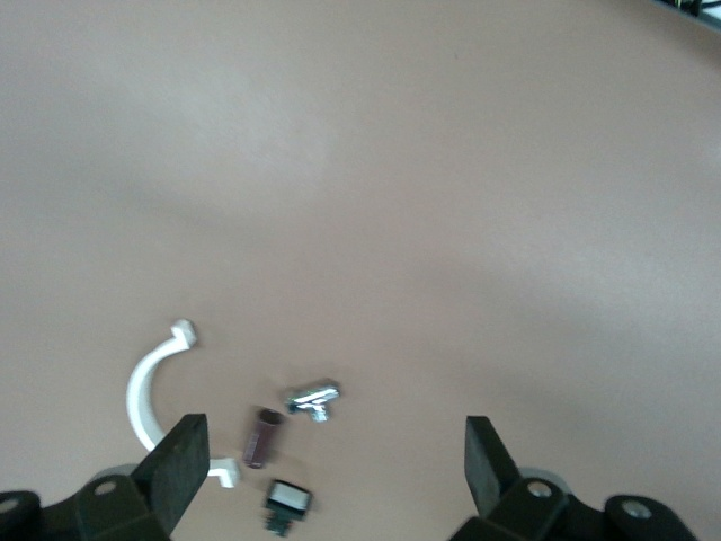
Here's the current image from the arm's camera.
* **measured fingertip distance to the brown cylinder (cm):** 34.9
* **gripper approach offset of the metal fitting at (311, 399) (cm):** 30.8
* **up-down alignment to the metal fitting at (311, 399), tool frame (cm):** 10.2 down
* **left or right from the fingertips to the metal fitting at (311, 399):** left
